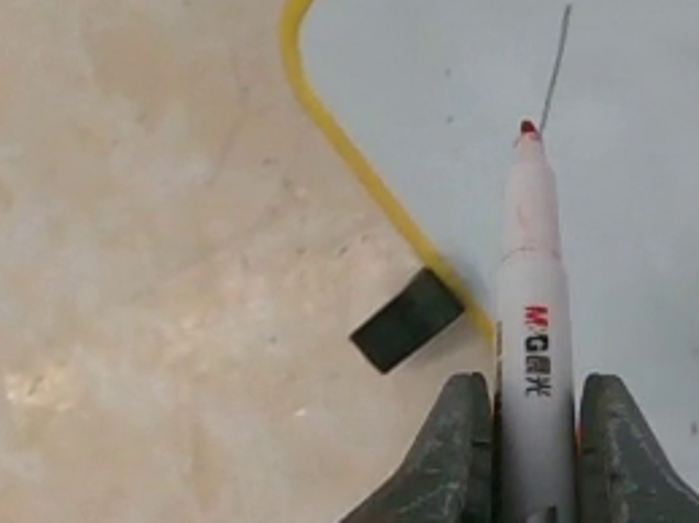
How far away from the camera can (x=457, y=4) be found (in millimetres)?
242

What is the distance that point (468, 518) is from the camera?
0.097m

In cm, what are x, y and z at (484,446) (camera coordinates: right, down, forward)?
(1.4, 1.9, 11.8)

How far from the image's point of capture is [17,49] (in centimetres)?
33.4

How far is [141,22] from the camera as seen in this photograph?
1.076 ft

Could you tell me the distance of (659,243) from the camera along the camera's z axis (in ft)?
0.760

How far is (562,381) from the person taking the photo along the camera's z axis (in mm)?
139

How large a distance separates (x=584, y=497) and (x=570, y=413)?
0.021m

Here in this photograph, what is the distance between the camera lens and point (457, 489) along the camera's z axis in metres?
0.103

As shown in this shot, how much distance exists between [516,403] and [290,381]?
0.192 metres

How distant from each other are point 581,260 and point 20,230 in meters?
0.159

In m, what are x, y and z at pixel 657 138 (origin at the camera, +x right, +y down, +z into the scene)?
(0.060, -0.024, 0.221)

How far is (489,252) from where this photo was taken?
10.54 inches

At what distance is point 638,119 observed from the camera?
222 millimetres

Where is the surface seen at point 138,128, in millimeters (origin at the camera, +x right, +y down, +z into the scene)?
(-54, -36, 327)
